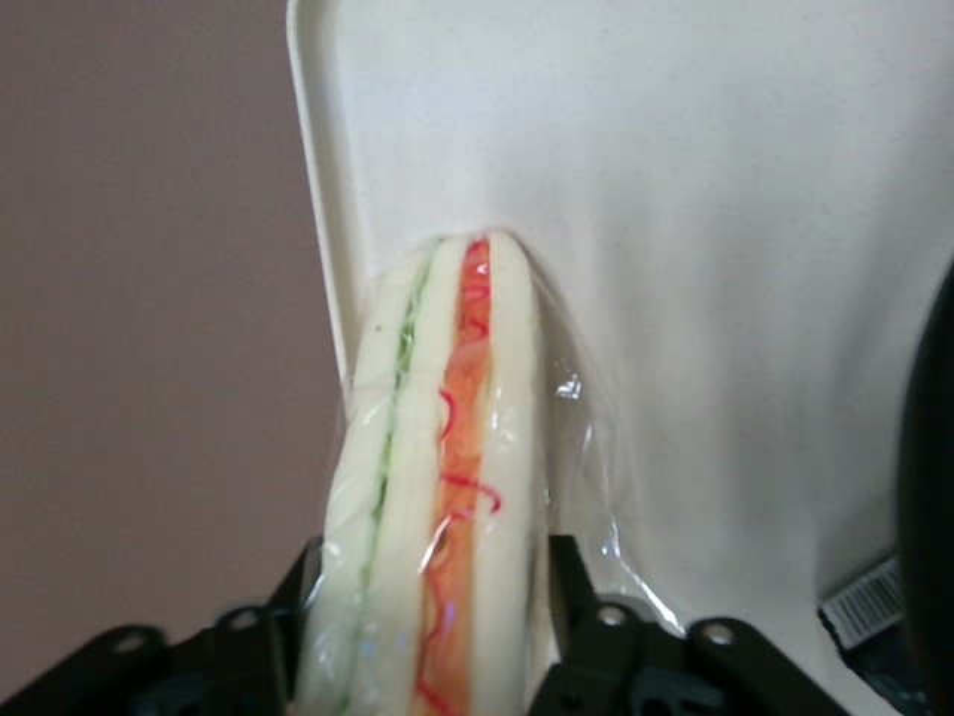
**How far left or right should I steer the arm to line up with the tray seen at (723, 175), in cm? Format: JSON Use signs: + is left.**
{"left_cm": -8}

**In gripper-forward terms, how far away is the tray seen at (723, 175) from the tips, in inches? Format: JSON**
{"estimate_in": 1}

